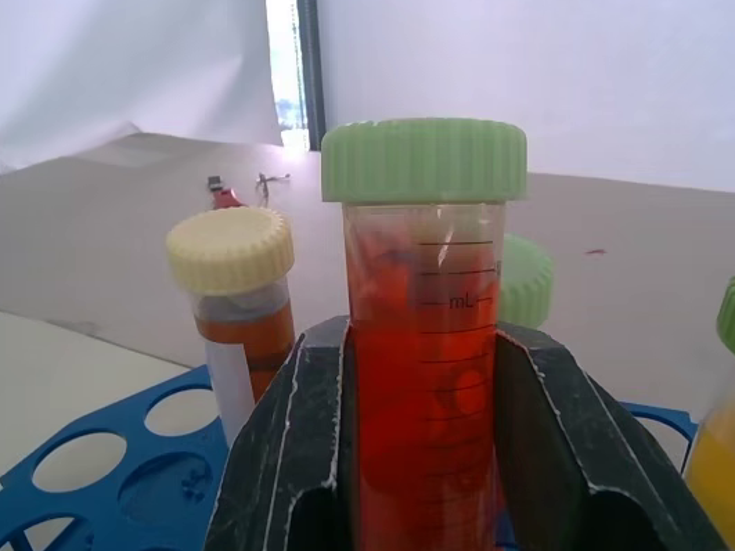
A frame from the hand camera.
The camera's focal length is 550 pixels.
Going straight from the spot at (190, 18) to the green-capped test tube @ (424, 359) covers 0.948 meters.
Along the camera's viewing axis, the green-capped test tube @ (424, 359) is 0.083 meters out.
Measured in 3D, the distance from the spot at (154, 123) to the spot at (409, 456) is 0.997 meters.
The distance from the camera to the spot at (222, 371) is 0.151 meters.
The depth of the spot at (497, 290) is 0.086 meters.
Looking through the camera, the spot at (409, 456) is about 0.086 meters away.
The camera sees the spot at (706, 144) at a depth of 0.704 meters.
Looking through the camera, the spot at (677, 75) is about 0.689 meters away.
